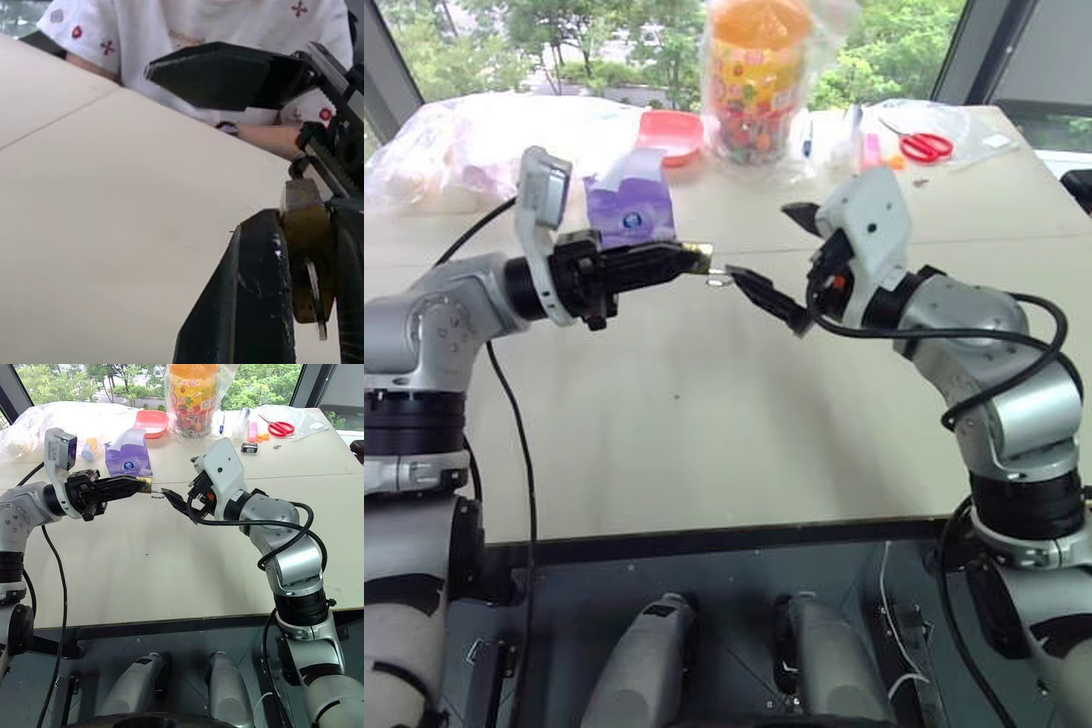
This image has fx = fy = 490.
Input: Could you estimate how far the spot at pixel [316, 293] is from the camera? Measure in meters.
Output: 0.09 metres
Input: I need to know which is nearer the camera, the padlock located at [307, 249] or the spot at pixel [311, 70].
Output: the padlock located at [307, 249]
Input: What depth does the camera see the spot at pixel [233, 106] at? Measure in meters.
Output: 0.20 metres
